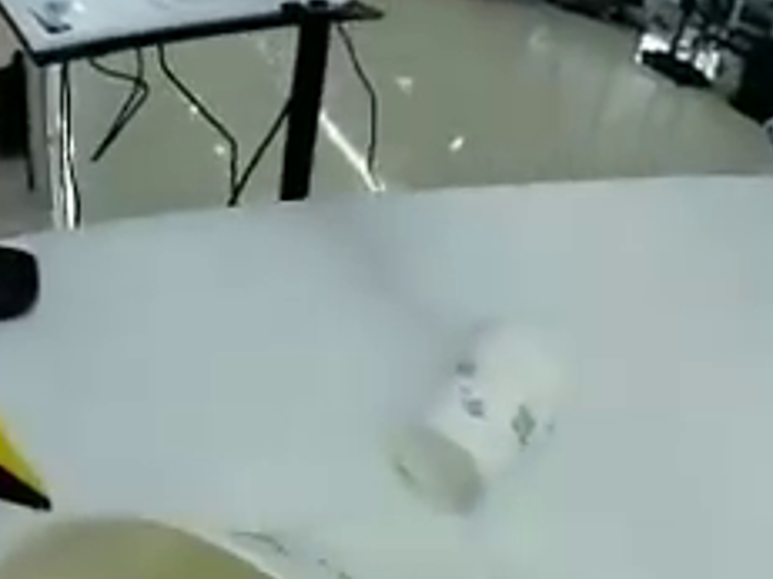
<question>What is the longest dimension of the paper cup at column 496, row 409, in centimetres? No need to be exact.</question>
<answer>10 cm</answer>
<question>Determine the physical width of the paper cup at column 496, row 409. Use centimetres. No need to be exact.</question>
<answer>5 cm</answer>
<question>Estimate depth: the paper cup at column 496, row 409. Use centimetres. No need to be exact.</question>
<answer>34 cm</answer>
